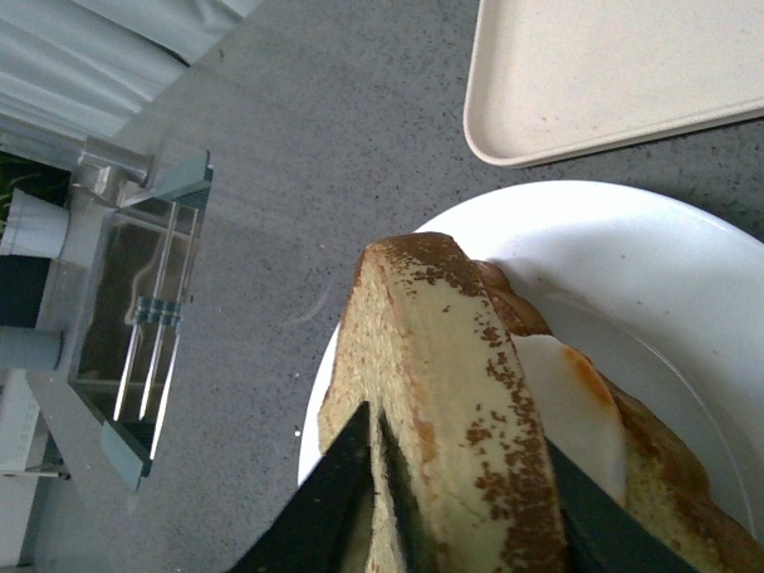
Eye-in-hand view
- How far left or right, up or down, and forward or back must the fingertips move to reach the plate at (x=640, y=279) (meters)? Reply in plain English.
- I'd say 0.066 m right, 0.003 m up and 0.052 m forward.
